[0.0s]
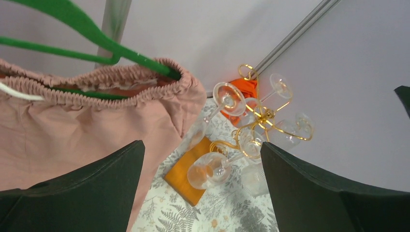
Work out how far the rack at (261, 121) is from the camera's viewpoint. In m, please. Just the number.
0.430
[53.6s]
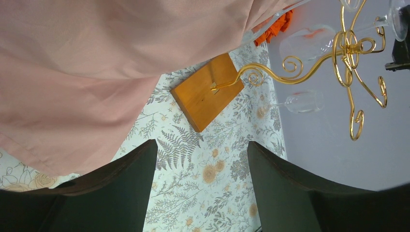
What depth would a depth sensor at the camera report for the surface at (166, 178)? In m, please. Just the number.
0.445
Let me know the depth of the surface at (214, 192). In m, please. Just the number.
0.532
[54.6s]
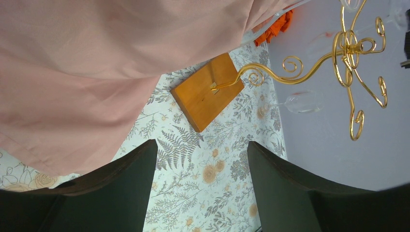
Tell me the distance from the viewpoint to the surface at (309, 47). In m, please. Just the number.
0.708
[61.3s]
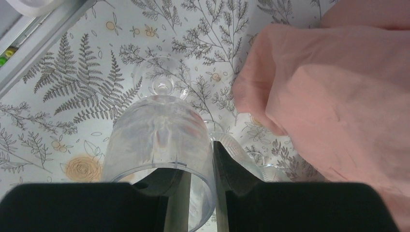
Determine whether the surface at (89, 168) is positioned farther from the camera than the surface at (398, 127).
Yes
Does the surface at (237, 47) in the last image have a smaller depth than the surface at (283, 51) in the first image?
Yes
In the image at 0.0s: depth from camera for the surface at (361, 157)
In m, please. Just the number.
0.662
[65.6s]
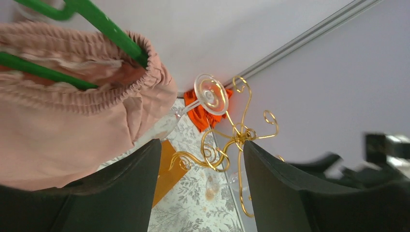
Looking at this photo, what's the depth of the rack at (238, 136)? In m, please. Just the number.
0.370
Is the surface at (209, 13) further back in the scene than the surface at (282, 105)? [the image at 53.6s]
No
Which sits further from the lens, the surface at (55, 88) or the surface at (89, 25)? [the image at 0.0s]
surface at (55, 88)
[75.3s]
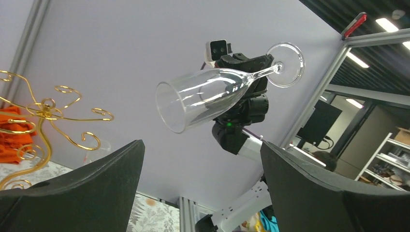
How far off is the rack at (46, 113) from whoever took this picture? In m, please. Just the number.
0.389
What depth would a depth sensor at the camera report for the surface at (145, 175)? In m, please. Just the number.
0.882
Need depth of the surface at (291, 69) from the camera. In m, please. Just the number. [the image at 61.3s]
0.170
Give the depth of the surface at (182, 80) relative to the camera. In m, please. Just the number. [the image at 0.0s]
0.224
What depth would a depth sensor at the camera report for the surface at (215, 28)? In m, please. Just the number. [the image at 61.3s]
0.252
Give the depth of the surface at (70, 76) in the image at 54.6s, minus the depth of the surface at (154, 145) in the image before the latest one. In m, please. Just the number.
0.170
